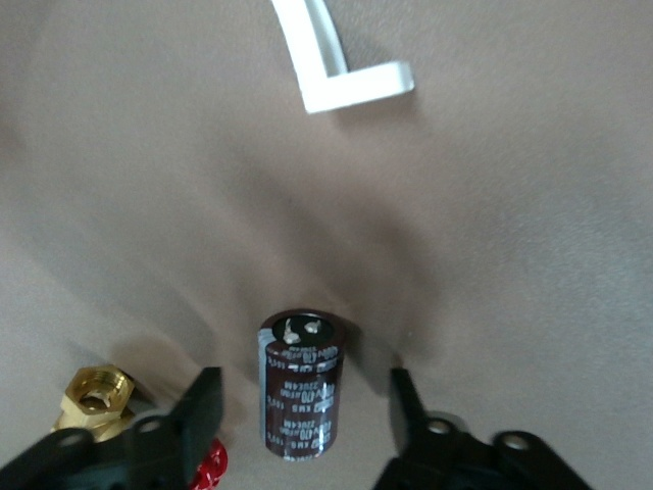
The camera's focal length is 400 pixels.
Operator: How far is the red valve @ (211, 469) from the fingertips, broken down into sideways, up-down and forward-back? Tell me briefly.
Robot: About 38mm to the left, 28mm down and 6mm back.
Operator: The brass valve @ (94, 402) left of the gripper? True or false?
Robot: true
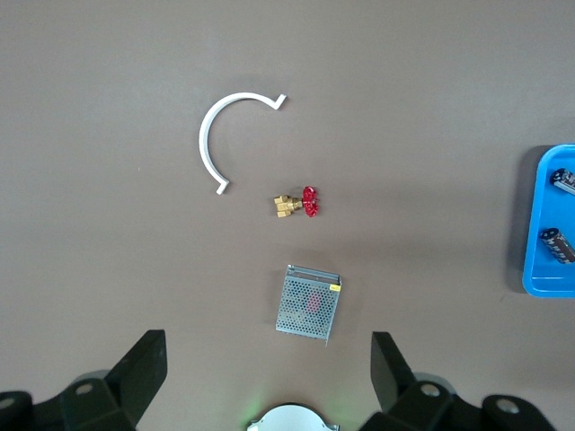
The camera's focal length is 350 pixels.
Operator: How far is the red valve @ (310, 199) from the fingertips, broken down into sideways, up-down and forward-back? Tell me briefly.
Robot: About 43mm to the right, 58mm up and 422mm forward.
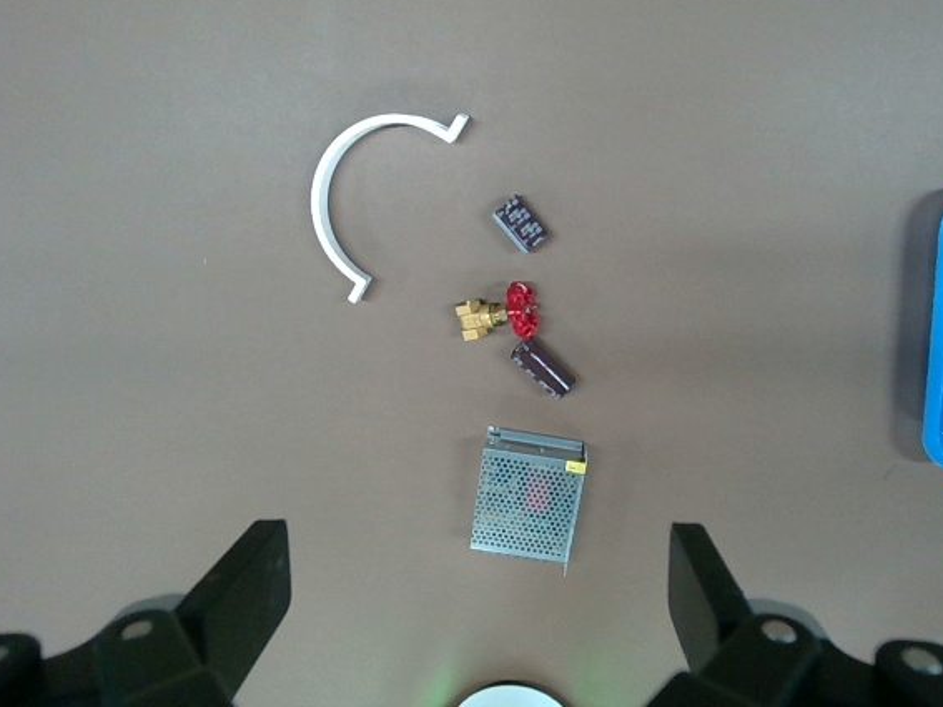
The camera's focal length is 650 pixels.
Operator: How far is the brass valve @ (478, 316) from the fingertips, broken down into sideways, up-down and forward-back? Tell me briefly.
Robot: About 29mm to the left, 22mm up and 438mm forward.
